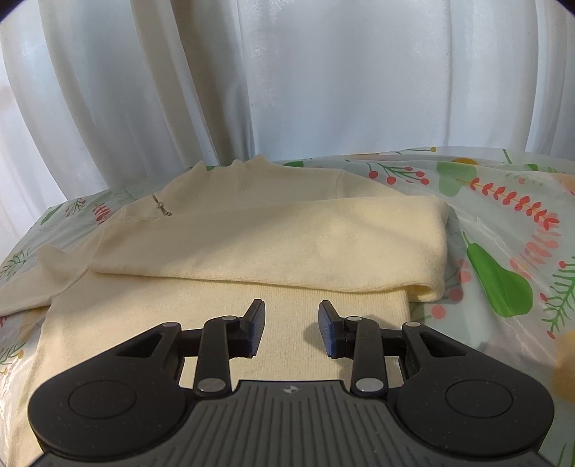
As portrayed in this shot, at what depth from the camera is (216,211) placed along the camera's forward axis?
313mm

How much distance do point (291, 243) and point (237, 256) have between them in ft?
0.165

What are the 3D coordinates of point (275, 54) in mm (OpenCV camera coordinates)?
(-22, -274, 317)

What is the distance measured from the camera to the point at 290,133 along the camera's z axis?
1.354 ft

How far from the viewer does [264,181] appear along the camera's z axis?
342mm

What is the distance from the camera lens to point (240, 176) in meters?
0.355

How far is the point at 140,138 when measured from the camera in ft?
1.351

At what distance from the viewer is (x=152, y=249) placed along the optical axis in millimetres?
277

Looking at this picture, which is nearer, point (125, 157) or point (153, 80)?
point (153, 80)

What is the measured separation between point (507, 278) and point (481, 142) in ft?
1.031

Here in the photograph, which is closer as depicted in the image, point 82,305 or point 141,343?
point 141,343

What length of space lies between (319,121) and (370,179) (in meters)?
0.159

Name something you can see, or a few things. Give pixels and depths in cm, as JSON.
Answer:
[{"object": "tablecloth", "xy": [503, 223], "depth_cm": 22.2}, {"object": "sweater", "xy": [252, 234], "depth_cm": 26.4}, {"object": "curtain", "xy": [288, 79], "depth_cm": 34.7}]

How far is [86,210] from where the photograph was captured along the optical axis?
41.4 centimetres

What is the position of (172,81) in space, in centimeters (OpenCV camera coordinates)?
(-19.1, -26.4, 34.6)

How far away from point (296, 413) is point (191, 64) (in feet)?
1.491

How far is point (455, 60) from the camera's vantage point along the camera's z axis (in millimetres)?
278

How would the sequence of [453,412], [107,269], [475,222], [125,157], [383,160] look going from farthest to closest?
[125,157], [383,160], [107,269], [475,222], [453,412]
